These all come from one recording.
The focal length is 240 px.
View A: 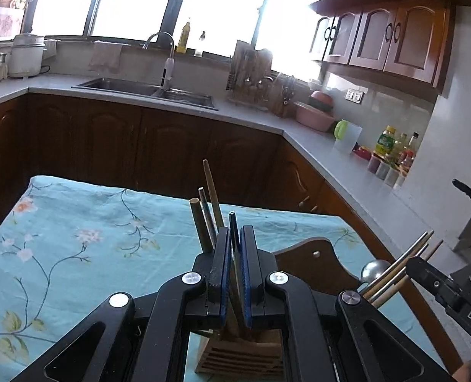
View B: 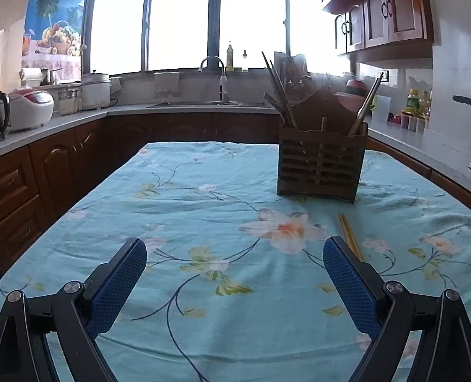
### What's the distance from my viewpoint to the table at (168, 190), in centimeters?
40.2 centimeters.

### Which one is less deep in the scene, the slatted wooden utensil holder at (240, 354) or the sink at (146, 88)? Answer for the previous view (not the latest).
The slatted wooden utensil holder.

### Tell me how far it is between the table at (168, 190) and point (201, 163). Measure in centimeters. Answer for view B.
15.3 centimeters.

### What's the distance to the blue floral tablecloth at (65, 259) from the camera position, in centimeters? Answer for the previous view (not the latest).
27.3 centimeters.

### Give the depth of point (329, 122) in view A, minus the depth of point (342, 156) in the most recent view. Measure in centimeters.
110.7 centimeters.

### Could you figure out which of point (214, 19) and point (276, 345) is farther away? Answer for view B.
Point (214, 19).

